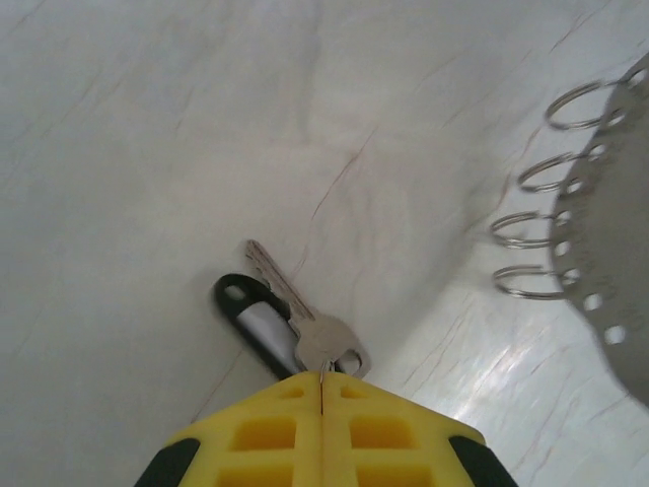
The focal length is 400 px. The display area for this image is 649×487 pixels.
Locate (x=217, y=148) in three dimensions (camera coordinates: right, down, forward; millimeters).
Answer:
(-33, -31, 129)

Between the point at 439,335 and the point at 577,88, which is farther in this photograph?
the point at 577,88

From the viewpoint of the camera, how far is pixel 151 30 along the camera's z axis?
133 mm

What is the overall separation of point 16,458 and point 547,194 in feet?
0.608

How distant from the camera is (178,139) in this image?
5.05 inches

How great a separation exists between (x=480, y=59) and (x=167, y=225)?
0.126 m

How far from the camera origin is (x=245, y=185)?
0.129 metres

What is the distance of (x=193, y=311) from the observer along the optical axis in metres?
0.121

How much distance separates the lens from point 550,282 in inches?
5.35

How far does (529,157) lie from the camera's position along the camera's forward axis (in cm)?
14.2

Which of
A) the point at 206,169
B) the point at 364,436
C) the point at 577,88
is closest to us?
the point at 364,436

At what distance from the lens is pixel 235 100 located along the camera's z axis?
0.435ft

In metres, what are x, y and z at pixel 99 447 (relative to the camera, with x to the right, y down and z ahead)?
(-0.063, 0.058, 0.113)

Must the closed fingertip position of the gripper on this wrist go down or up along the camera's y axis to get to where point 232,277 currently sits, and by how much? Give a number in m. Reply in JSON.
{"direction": "up", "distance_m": 0.025}

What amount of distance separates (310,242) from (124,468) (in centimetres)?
8.5

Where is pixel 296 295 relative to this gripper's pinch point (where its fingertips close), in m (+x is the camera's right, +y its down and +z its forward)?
(-0.008, -0.019, 0.031)

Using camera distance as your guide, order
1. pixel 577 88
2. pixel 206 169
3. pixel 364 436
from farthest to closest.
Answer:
pixel 577 88 > pixel 206 169 > pixel 364 436

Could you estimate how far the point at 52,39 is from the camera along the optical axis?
128mm

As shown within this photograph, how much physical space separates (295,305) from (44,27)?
122 millimetres

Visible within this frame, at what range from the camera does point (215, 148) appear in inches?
5.09

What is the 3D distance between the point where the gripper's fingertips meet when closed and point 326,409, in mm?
21

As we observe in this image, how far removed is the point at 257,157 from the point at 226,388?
73mm

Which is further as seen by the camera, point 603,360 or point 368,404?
point 603,360

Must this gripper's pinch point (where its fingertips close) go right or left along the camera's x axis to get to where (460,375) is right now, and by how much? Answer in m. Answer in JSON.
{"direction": "right", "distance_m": 0.045}

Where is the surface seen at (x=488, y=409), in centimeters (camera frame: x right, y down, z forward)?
(5.4, 5.3, 12.7)

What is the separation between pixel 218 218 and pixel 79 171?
1.79 inches

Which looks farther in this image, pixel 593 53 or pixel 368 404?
pixel 593 53
